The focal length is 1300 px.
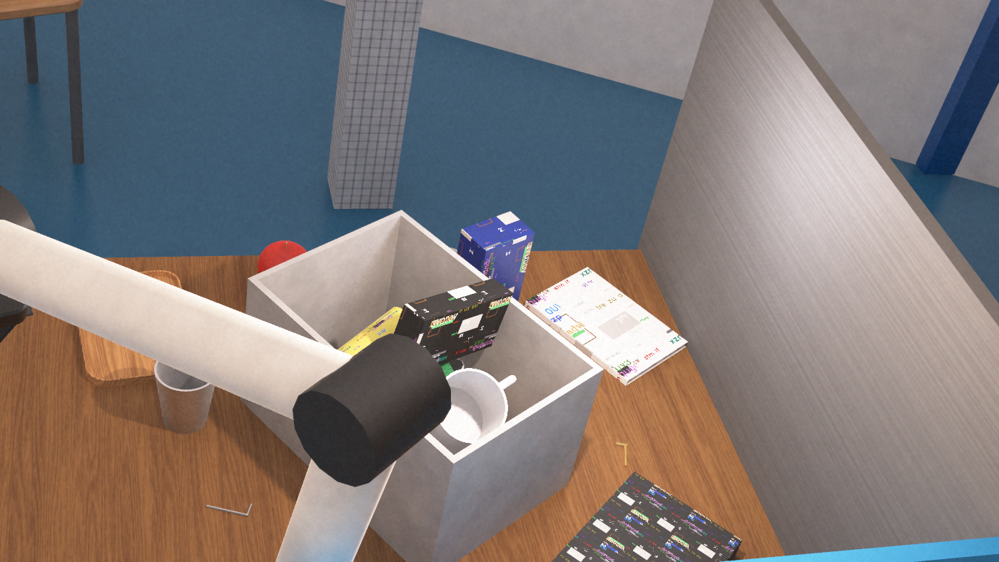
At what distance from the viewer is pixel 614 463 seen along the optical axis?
1.800m

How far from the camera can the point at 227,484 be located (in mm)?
1657

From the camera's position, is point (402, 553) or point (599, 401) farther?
point (599, 401)

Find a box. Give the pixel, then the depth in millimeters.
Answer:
(456, 319), 1596 millimeters

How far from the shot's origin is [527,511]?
1.705 meters

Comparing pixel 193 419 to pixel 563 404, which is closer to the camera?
pixel 563 404

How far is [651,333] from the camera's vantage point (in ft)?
6.580

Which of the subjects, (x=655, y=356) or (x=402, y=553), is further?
(x=655, y=356)

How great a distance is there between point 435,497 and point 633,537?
30.1 cm

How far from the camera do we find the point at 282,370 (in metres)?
1.054

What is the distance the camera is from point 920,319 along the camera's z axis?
142.4 cm

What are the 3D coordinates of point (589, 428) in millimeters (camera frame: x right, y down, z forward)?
(128, 209, 1843)

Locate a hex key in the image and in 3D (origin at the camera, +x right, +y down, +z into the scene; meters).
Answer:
[232,511], at (-0.334, 0.288, 1.622)

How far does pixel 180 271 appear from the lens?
1.947 meters

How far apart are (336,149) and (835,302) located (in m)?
1.843

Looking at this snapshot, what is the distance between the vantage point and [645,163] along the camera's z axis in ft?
12.036

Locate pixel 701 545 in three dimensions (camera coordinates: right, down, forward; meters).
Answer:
(0.260, 0.341, 1.673)

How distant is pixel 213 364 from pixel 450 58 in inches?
115.35

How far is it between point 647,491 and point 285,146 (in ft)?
6.486
